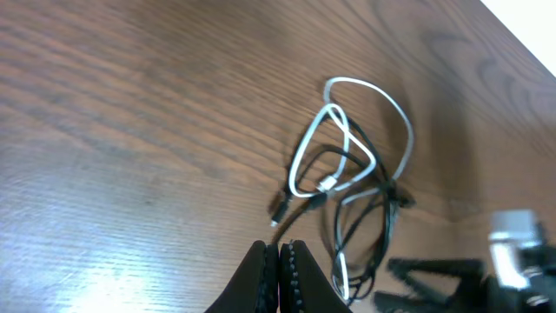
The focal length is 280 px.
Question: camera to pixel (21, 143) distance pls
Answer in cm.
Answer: Around 19.6 centimetres

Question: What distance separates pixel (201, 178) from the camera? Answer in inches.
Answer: Around 10.2 inches

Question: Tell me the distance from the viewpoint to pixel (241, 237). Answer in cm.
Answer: Around 28.4 centimetres

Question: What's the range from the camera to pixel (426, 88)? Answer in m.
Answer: Around 0.390 metres

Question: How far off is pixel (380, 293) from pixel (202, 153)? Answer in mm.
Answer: Around 197 millimetres

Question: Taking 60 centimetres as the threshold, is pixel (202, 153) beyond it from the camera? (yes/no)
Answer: No

